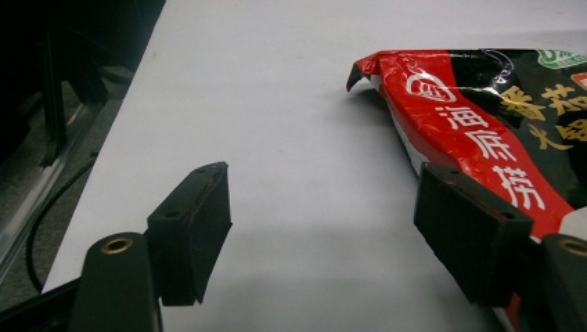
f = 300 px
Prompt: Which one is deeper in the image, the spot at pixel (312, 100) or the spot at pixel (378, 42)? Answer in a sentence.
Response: Between the spot at pixel (378, 42) and the spot at pixel (312, 100), the one lying at greater depth is the spot at pixel (378, 42).

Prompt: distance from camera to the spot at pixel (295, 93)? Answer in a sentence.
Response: The spot at pixel (295, 93) appears at a camera distance of 7.9 in.

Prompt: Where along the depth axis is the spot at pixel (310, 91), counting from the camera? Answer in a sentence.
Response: Measured from the camera, the spot at pixel (310, 91) is 7.9 in away.

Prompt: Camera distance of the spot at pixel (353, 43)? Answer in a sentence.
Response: Looking through the camera, the spot at pixel (353, 43) is about 9.7 in away.

